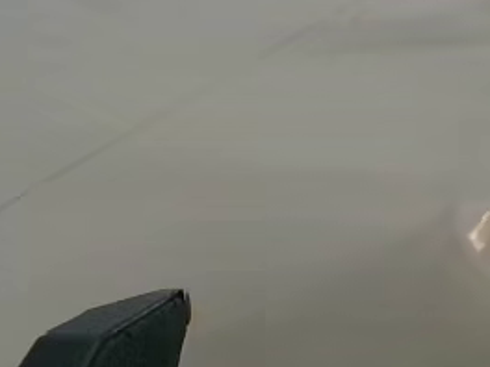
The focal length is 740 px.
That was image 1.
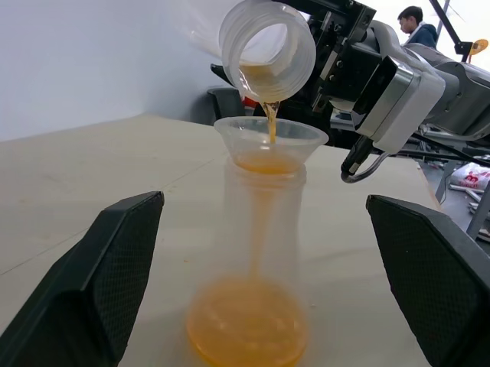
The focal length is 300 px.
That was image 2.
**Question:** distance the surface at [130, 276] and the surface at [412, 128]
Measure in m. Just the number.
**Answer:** 0.163

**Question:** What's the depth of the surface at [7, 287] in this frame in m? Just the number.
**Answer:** 0.252

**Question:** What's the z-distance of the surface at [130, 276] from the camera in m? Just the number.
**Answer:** 0.072

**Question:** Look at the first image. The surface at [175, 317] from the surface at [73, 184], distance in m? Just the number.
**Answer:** 0.241

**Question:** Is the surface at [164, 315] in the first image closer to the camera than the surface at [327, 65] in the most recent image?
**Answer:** Yes.

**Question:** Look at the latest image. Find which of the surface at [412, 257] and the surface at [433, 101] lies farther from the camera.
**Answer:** surface at [433, 101]

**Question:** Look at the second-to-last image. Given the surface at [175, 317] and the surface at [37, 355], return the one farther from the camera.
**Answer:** surface at [175, 317]

